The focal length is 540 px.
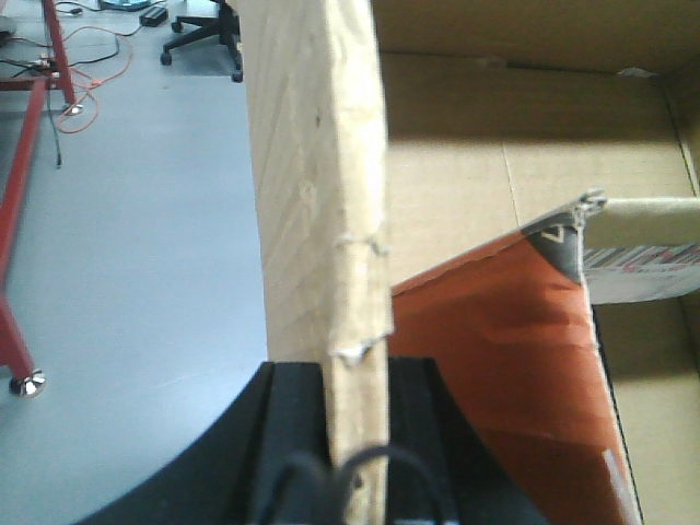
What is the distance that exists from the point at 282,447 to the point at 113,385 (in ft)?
3.785

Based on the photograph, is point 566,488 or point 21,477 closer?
point 566,488

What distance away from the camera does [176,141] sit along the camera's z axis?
61.16 inches

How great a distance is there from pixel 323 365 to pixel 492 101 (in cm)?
29.9

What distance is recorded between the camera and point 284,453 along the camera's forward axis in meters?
0.082

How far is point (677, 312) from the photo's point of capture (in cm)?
34.8

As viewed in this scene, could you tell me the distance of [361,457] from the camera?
83 millimetres

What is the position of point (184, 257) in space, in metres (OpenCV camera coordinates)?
(-0.369, 0.041, 1.311)

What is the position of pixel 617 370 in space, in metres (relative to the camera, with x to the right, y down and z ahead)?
(0.168, 0.078, 0.326)

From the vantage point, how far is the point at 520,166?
0.342m

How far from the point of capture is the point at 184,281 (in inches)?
49.91

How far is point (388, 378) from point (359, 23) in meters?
0.064

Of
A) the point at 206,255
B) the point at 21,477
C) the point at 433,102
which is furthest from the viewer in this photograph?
the point at 206,255

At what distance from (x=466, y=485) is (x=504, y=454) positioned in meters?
0.117

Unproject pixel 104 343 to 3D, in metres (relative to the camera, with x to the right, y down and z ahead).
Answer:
(-0.492, 0.219, 1.154)

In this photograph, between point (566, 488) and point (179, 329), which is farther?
point (179, 329)

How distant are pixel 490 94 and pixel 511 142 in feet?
0.116

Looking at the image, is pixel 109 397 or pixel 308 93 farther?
pixel 109 397

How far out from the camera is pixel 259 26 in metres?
0.166

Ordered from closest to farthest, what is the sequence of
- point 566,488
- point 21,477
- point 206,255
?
1. point 566,488
2. point 21,477
3. point 206,255

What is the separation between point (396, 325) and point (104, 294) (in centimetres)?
113.4

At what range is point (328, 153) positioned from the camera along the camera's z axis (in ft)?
0.331

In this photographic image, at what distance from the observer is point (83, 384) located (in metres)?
1.105
